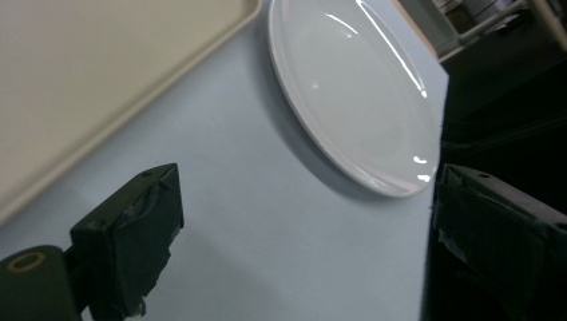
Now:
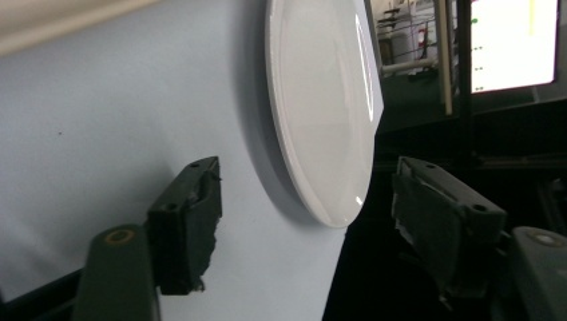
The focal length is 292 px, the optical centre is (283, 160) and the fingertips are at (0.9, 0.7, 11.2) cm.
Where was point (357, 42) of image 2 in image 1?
[383, 39]
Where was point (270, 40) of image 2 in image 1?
[280, 65]
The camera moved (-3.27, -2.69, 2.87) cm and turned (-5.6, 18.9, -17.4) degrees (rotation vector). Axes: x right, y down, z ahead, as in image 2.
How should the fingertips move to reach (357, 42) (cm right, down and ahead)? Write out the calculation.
Same point in image 1: (383, 39)
Lens distortion: small
Corrected for the turn = (383, 39) rotated by (5.6, -18.9, 17.4) degrees = (320, 35)
Disparity in x = 320 - 357 = -37 px
Pixels from centre = 320 - 283 = 37 px
Depth = (focal length * move right - pixels from centre * move ahead) / disparity = (292 * (-3.27) - 37 * 2.87) / (-37) = (-954.84 - 106.19) / (-37) = -1061.03 / (-37) = 28.7 cm
Right of the camera ≈ 7.4 cm
Down from the camera ≈ -11.7 cm
From the fingertips = (right, down, depth) - fingertips = (7.4, -11.7, 28.7) - (0.9, 0.7, 11.2) = (6.5, -12.4, 17.5) cm
Would the fingertips close on that exact spot? no
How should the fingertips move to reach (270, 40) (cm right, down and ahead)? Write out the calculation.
Same point in image 1: (280, 65)
Lens distortion: small
Corrected for the turn = (280, 65) rotated by (5.6, -18.9, 17.4) degrees = (216, 16)
Disparity in x = 216 - 270 = -54 px
Pixels from centre = 216 - 283 = -67 px
Depth = (focal length * move right - pixels from centre * move ahead) / disparity = (292 * (-3.27) - (-67) * 2.87) / (-54) = (-954.84 - (-192.29)) / (-54) = -762.55 / (-54) = 14.1 cm
Right of the camera = (x - centre x) * depth / focal length = (270 - 283) * 14.1 / 292 = -0.6 cm
Down from the camera = (y - centre y) * depth / focal length = (40 - 160) * 14.1 / 292 = -5.8 cm
From the fingertips = (right, down, depth) - fingertips = (-0.6, -5.8, 14.1) - (0.9, 0.7, 11.2) = (-1.5, -6.5, 2.9) cm
Would the fingertips close on that exact spot? no
